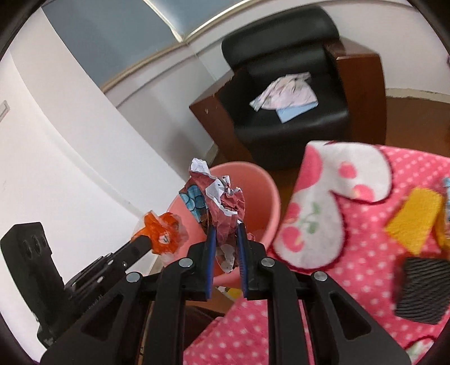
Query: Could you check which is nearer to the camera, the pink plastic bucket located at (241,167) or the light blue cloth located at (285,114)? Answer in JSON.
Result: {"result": "pink plastic bucket"}
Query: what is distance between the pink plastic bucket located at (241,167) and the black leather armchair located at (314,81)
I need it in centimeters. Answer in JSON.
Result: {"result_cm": 80.5}
